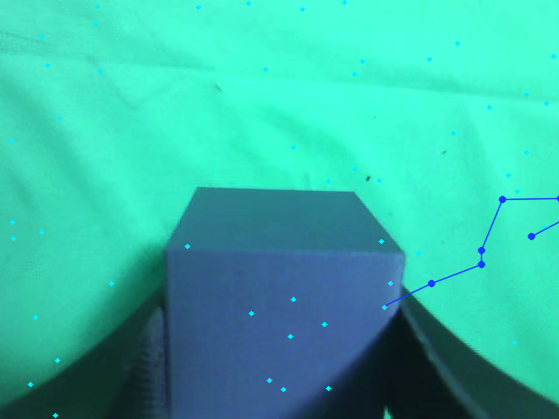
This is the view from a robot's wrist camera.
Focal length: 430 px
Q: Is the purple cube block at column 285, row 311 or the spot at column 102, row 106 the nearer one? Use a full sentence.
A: In this photo, of the purple cube block at column 285, row 311 and the spot at column 102, row 106, the one closer to the camera is the purple cube block at column 285, row 311.
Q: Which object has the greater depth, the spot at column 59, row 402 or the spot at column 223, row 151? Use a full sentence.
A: When the spot at column 59, row 402 and the spot at column 223, row 151 are compared by camera distance, the farther is the spot at column 223, row 151.
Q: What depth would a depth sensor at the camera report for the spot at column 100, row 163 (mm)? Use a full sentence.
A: The distance from the camera to the spot at column 100, row 163 is 212 mm.
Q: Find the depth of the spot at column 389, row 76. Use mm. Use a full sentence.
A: In camera coordinates, the spot at column 389, row 76 has a depth of 214 mm.
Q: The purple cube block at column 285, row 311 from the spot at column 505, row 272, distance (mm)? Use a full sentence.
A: Going straight from the purple cube block at column 285, row 311 to the spot at column 505, row 272 covers 186 mm.
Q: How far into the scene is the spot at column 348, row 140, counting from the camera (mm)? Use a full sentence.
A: Along the camera's viewing axis, the spot at column 348, row 140 is 219 mm out.
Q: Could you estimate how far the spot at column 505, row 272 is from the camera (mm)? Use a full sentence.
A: The camera sees the spot at column 505, row 272 at a depth of 239 mm.
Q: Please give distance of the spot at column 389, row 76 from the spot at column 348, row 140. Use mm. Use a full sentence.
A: The estimated distance from the spot at column 348, row 140 to the spot at column 389, row 76 is 37 mm.
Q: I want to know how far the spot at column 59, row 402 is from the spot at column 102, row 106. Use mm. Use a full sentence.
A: A string stretched from the spot at column 59, row 402 to the spot at column 102, row 106 would measure 168 mm.
